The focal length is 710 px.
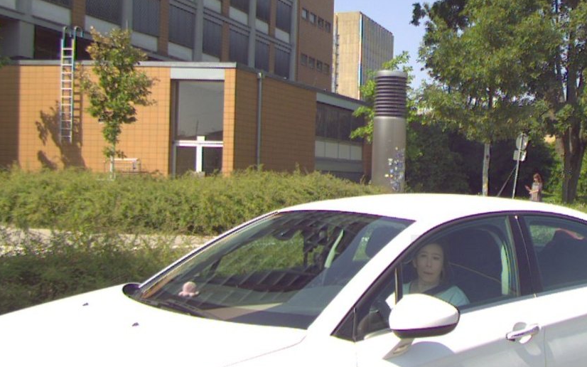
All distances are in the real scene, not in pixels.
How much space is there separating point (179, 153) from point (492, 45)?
53.0ft

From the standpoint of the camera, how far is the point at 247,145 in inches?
1003

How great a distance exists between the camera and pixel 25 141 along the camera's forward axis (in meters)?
27.4

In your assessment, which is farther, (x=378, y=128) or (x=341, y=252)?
(x=378, y=128)

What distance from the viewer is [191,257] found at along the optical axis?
3727 millimetres

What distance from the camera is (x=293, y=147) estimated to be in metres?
28.5

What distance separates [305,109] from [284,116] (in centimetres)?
176

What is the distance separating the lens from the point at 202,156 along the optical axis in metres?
25.5

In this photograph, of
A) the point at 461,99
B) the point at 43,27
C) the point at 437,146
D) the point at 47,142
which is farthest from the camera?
the point at 437,146

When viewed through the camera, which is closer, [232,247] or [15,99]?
[232,247]

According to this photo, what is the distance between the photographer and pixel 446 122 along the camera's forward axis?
1301 centimetres

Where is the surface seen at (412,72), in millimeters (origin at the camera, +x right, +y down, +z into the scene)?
(3983, -3530, 23194)

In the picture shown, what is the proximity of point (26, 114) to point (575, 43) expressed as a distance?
73.6ft

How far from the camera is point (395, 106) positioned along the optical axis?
1936cm

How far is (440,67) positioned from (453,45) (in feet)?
1.40

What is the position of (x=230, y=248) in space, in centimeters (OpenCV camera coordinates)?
(-33, 34, 386)

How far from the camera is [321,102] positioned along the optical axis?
102ft

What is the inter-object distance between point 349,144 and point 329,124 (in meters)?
2.54

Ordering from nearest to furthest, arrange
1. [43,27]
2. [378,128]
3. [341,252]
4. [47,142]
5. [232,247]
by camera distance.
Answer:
[232,247], [341,252], [378,128], [47,142], [43,27]

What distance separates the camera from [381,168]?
1936 centimetres

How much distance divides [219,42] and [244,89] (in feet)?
74.4

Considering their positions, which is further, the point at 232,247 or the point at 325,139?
the point at 325,139

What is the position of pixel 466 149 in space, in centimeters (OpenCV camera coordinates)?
(1100, -206, 4403)
